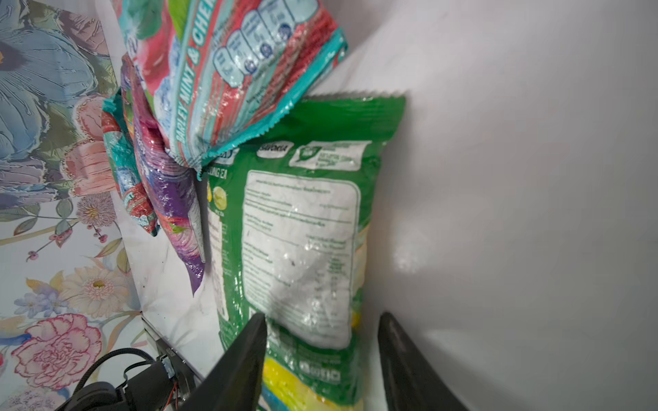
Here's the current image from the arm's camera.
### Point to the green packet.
(302, 231)

